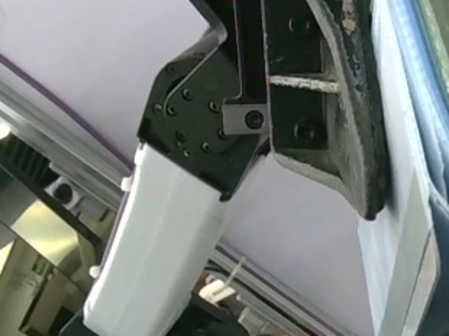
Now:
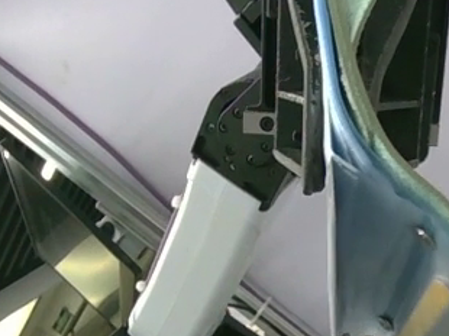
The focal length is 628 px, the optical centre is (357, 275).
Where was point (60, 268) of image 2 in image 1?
[15, 228]
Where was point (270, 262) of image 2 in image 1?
[241, 221]
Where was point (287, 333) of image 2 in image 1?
[262, 294]
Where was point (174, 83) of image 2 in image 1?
[123, 28]
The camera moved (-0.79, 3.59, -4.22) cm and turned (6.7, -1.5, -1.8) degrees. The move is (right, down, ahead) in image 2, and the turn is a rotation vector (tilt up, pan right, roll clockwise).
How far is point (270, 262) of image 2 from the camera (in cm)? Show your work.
In image 1: (241, 221)
Lens distortion: small
With the camera's turn undone = (241, 221) rotated by (-6.7, 1.5, 1.8) degrees = (259, 291)
Shift in y = 291 − 262 = 29 px
Pixels from centre = 291 − 275 = 16 px
Depth = (focal length × move down − pixels from centre × move ahead) / shift = (628 × 3.59 − 16 × (-4.22)) / 29 = (2254.52 − (-67.52)) / 29 = 2322.04 / 29 = 80.1 cm
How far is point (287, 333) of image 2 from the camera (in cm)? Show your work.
In image 1: (262, 294)
Lens distortion: small
With the camera's turn undone = (262, 294) rotated by (-6.7, 1.5, 1.8) degrees = (276, 365)
Shift in y = 365 − 333 = 32 px
Pixels from centre = 365 − 275 = 90 px
Depth = (focal length × move down − pixels from centre × move ahead) / shift = (628 × 3.59 − 90 × (-4.22)) / 32 = (2254.52 − (-379.8)) / 32 = 2634.32 / 32 = 82.3 cm
